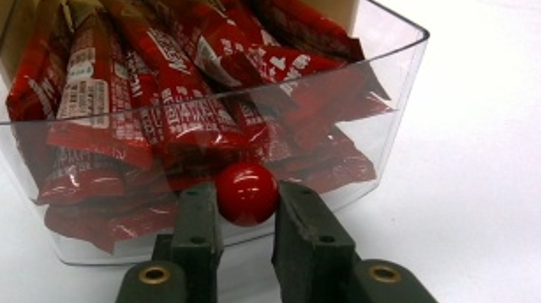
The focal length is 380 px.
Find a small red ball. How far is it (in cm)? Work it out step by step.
Position in the image: (244, 182)
Endpoints: (246, 162), (246, 226)
Size in the image = 226 - 162 = 64 px
Actual size ≈ 1.6 cm
Depth = focal length * actual size / size in the image = 380 * 1.6 / 64 = 9.5 cm
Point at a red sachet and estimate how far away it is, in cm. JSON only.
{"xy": [111, 134], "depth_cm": 9.0}
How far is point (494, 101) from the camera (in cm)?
22.2
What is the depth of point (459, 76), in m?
0.24
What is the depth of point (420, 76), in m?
0.25
